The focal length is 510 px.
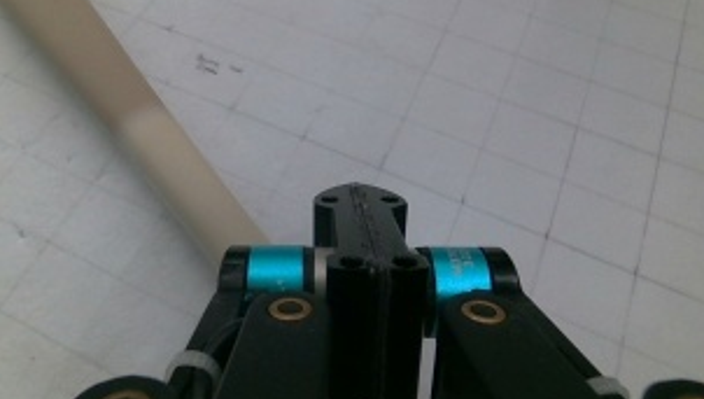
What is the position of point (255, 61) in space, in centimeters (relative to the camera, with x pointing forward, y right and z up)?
(15.9, -3.1, 4.4)

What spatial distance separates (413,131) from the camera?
0.498ft

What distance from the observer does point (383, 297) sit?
0.071m

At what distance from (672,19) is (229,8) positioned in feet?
0.493

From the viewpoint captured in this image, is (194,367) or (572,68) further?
(572,68)

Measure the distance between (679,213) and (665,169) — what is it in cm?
1.4

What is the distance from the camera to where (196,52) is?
0.159m

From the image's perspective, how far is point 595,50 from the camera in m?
0.173

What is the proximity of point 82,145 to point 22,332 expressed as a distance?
0.177ft

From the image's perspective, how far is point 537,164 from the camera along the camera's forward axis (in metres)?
0.150

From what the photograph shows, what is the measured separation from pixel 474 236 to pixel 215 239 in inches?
2.68

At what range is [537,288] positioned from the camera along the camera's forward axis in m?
0.133

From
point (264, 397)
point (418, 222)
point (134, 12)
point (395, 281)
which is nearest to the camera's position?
point (264, 397)

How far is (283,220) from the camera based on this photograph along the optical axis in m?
0.135

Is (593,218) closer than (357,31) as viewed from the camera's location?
Yes

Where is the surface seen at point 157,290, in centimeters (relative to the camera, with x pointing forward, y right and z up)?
(12.3, -4.9, -2.3)

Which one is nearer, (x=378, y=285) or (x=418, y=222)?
(x=378, y=285)

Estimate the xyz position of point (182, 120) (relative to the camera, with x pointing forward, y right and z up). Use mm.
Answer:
(147, -50, 24)

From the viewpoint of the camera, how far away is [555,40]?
0.173m

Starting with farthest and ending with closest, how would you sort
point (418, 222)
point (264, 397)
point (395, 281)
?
point (418, 222), point (395, 281), point (264, 397)

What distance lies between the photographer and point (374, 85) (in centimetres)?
15.8

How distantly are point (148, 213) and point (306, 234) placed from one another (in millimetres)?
43

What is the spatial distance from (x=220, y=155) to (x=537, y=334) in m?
0.104
